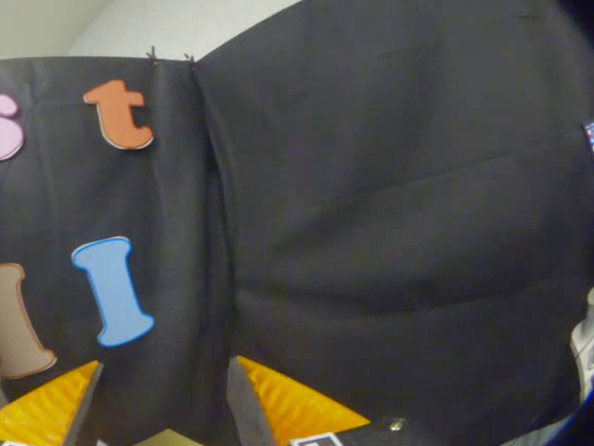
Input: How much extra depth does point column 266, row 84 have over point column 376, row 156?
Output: about 12.6 cm
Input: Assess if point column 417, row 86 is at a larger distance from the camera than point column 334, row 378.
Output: nope
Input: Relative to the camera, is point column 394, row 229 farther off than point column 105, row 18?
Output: nope
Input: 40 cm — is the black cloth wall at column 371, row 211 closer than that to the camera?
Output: nope
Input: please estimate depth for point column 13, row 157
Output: about 56.3 cm
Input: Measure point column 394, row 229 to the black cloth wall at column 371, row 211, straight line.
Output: about 7.8 cm
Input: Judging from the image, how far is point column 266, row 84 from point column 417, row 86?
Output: about 46.3 cm
